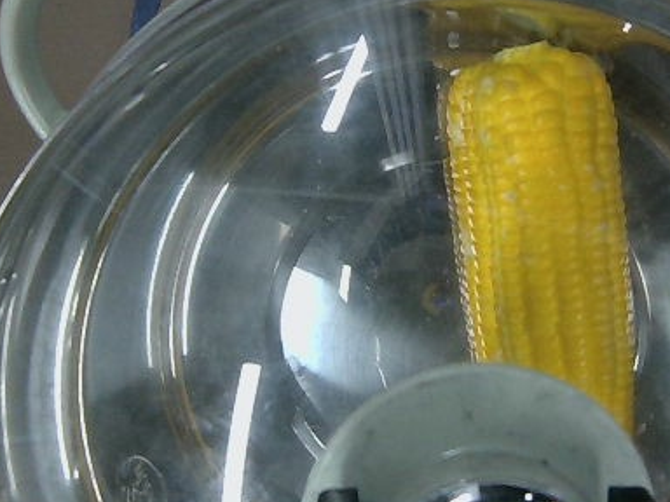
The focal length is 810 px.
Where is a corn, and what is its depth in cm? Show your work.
Location: (541, 241)
Endpoints: (456, 247), (624, 232)
Size in the image = √((624 − 456)² + (247 − 232)²) = 169 px
Real size ≈ 4.9 cm
Depth = focal length × real size ÷ size in the image = 810 × 4.9 ÷ 169 = 23.5 cm
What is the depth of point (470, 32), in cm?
21.2
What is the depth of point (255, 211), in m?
0.24
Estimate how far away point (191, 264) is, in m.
0.24
